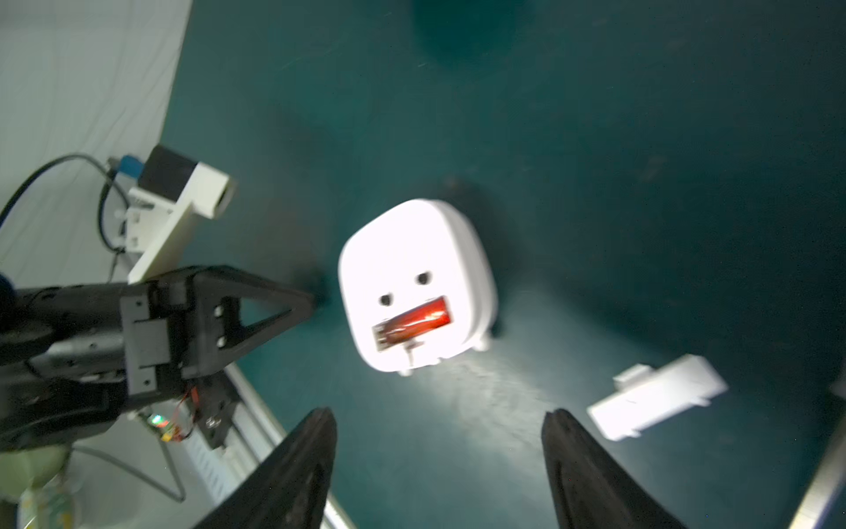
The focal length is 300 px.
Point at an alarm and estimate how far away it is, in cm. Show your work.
Location: (413, 256)
Edge pixels: (390, 208), (440, 361)
Apparent size = √((440 − 390)² + (361 − 208)²) = 161 px
Real size ≈ 9.1 cm
Distance from the camera = focal length × real size / apparent size = 300 × 9.1 / 161 = 17.0 cm
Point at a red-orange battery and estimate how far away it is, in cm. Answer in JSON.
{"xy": [415, 325], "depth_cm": 17.6}
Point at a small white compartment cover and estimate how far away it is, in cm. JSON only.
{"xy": [655, 397], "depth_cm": 15.1}
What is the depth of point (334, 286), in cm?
26.1
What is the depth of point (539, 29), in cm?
19.2
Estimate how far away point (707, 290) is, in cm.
14.5
